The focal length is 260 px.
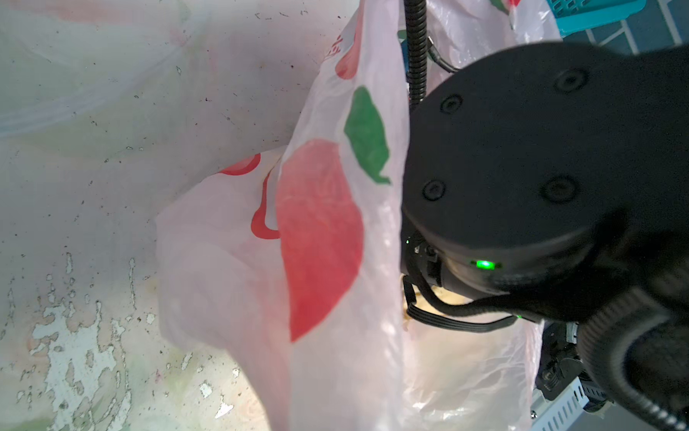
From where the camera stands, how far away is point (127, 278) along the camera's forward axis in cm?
22.1

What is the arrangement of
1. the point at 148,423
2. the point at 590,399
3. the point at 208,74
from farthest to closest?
1. the point at 590,399
2. the point at 208,74
3. the point at 148,423

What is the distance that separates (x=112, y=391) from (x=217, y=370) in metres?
0.084

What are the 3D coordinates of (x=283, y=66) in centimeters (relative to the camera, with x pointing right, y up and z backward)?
(-7.1, 15.8, -30.7)

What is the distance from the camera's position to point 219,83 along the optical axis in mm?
278

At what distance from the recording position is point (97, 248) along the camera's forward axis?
0.711ft

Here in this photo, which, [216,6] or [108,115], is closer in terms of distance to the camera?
[108,115]

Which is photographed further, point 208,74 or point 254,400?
point 208,74

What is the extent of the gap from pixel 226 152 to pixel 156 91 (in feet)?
0.272

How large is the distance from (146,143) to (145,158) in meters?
0.014

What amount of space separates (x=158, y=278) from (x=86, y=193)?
0.094 m

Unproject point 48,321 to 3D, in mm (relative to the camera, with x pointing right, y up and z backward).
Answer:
(-246, -81, -196)

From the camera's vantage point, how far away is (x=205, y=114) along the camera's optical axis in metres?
0.268

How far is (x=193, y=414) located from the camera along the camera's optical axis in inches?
8.59

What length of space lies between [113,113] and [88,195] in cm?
7.6

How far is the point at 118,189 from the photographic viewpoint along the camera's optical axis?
0.230m

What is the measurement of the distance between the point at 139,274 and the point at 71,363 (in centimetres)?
8.1

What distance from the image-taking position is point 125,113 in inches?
9.56

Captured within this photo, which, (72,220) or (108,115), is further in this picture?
(108,115)

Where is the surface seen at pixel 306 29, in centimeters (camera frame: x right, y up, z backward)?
(-4.7, 20.6, -32.6)

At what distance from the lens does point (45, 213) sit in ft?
0.684

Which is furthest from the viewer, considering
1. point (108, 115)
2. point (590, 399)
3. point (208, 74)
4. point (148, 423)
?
point (590, 399)

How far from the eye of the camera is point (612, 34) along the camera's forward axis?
49.8 cm
